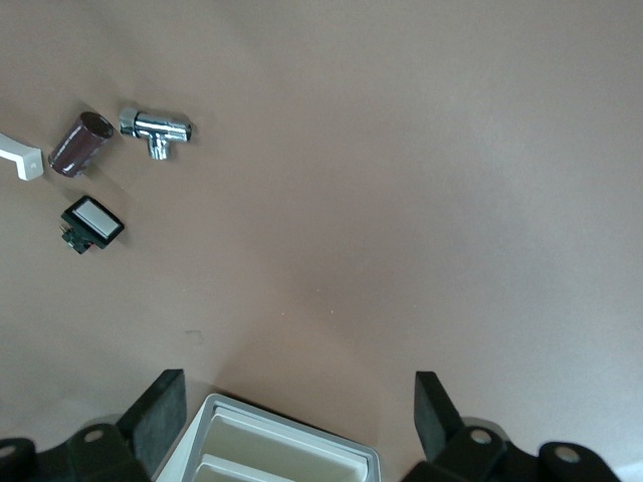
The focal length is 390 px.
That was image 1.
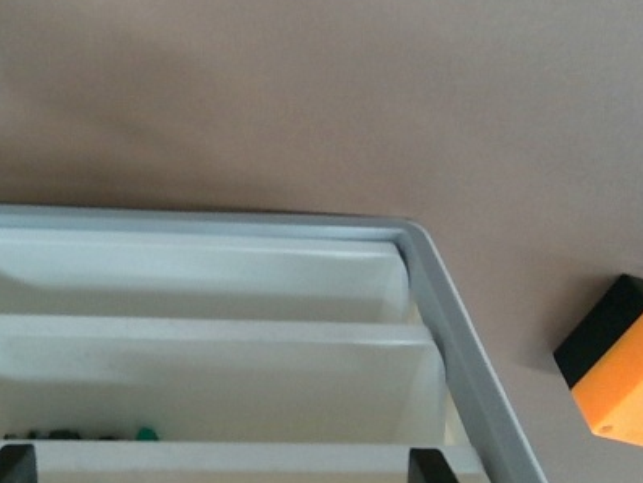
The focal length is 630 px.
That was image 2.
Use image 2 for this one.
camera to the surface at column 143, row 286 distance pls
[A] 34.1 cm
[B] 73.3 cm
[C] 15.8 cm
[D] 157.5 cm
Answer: [A]
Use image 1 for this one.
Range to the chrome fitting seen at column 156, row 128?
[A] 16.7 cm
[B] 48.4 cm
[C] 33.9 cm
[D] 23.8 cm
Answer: [C]
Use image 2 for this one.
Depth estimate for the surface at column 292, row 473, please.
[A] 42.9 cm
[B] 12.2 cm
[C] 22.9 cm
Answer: [C]
